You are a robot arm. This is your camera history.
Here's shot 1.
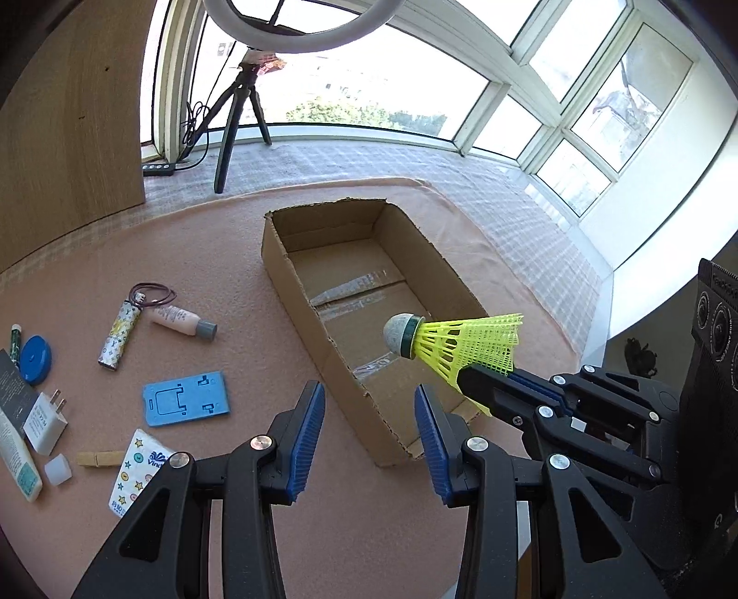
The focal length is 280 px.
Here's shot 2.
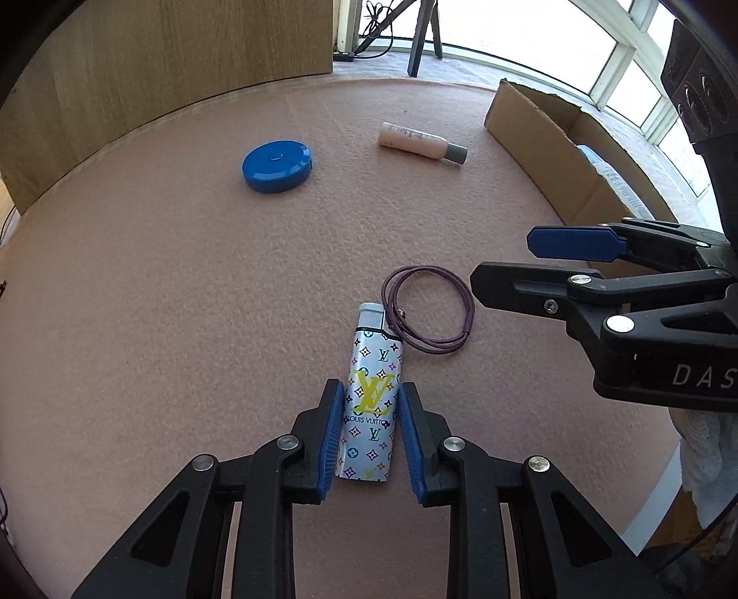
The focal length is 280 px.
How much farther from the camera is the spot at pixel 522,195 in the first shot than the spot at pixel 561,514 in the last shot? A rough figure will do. 850 mm
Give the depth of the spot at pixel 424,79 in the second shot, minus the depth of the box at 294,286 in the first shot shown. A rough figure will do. 67 mm
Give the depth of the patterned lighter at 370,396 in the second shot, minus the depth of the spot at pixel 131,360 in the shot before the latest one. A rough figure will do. -67 mm
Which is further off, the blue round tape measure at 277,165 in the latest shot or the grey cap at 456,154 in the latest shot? the grey cap
